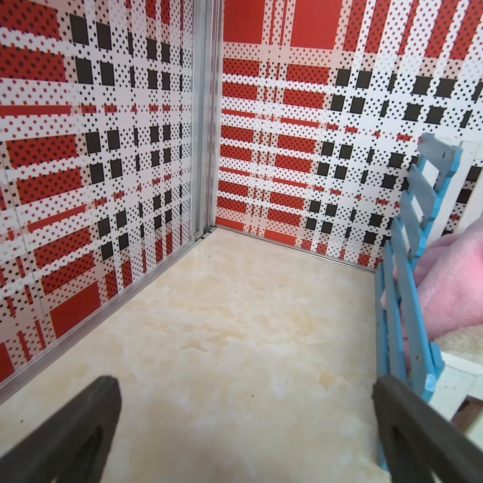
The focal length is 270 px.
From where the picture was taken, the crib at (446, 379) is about 18 centimeters away.
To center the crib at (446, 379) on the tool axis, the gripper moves 14 centimeters right and 7 centimeters down.
